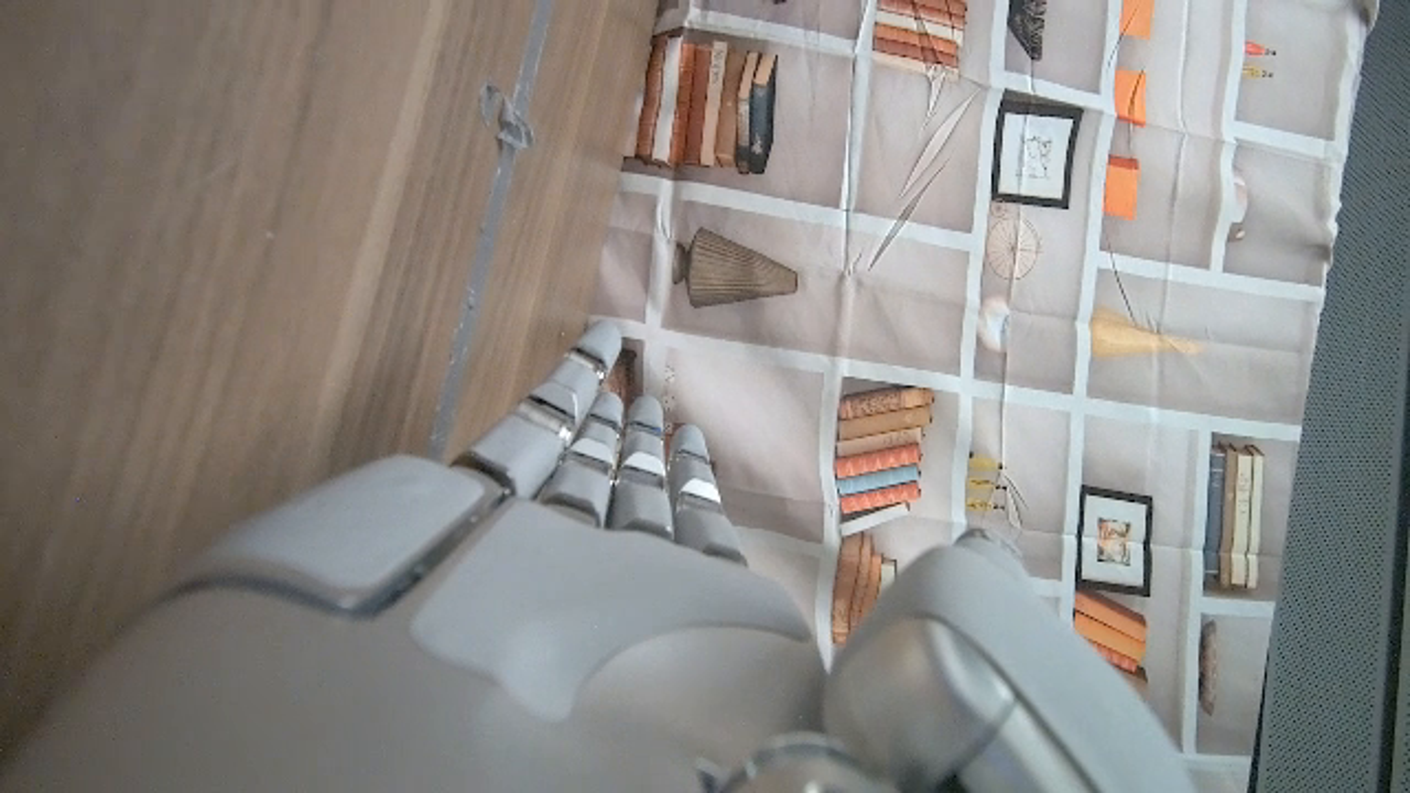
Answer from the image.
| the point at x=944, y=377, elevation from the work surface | 39.9 cm. |
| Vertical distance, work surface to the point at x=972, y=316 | 41.8 cm. |
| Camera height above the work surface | 11.1 cm. |
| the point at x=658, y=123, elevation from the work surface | 2.8 cm. |
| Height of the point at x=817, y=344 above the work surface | 24.8 cm. |
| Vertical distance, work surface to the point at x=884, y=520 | 35.8 cm. |
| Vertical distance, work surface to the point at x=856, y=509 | 32.4 cm. |
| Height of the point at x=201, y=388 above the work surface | 0.0 cm. |
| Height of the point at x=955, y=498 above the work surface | 44.0 cm. |
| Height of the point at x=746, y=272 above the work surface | 15.4 cm. |
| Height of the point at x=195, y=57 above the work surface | 0.0 cm. |
